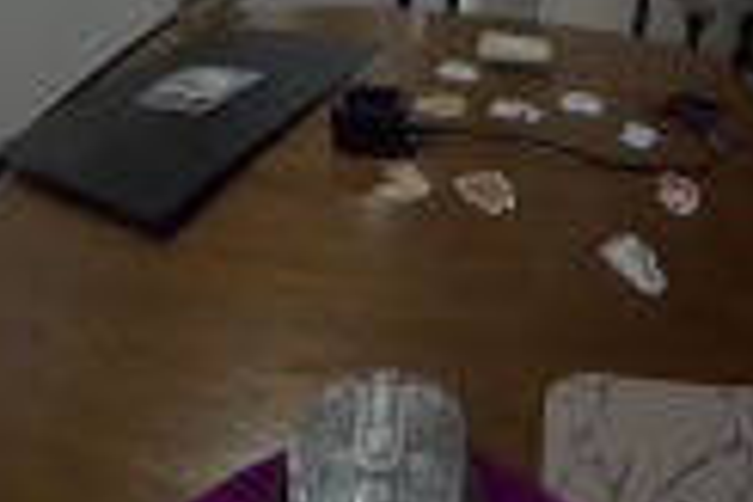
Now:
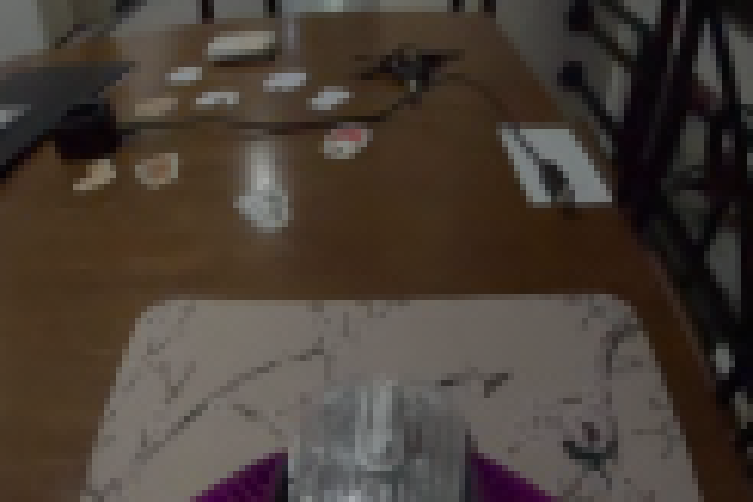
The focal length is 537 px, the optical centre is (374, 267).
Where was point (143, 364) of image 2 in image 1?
[572, 456]
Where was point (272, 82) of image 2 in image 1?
[568, 103]
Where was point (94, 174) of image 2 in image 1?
[400, 182]
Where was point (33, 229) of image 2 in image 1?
[335, 243]
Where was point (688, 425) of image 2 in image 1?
out of view
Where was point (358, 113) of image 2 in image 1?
[676, 161]
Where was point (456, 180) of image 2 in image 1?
out of view
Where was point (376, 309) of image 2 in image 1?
out of view
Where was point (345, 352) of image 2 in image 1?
out of view
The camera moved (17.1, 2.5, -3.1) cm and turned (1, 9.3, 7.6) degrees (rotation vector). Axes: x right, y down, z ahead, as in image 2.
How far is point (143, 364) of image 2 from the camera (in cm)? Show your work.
In image 1: (572, 456)
Lens distortion: too large to triangulate
Estimated depth: about 24.4 cm
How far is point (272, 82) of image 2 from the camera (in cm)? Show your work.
In image 1: (568, 103)
Lens distortion: too large to triangulate
Estimated depth: about 47.8 cm
